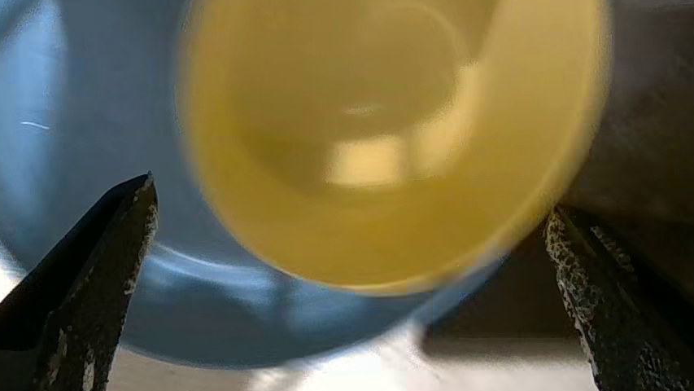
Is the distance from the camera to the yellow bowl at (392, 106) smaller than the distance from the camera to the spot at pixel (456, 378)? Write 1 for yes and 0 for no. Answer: 1
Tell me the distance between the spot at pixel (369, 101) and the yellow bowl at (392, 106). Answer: 0.9 centimeters
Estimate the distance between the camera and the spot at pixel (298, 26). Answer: 17.7 centimeters
